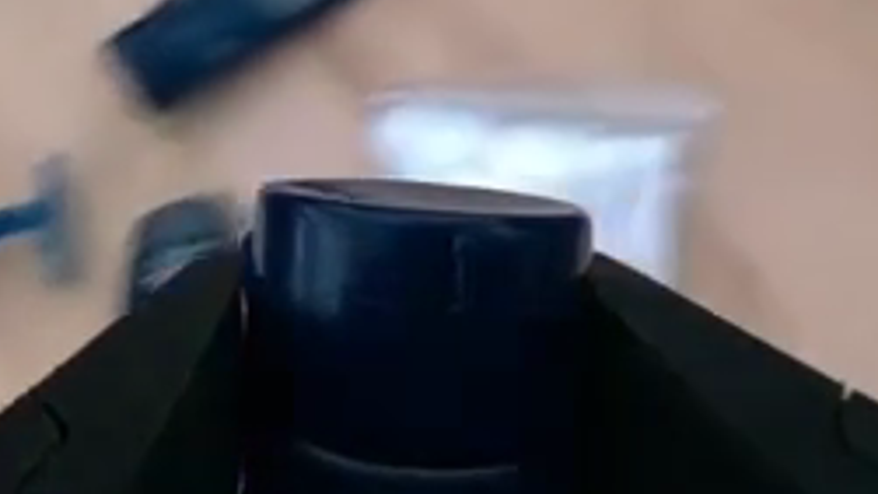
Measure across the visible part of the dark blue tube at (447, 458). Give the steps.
Physical span: about 2.7 cm
Endpoints: (246, 458), (575, 458)
Span in the image = 575 - 246 = 329 px
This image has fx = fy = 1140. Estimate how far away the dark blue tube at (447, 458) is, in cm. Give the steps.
Depth = focal length * physical span / span in the image = 1140 * 2.7 / 329 = 9.4 cm
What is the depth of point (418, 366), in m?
0.088
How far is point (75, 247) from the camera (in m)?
0.356
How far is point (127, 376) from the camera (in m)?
0.078
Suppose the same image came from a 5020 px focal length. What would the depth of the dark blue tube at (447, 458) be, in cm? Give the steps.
Depth = focal length * physical span / span in the image = 5020 * 2.7 / 329 = 41.2 cm
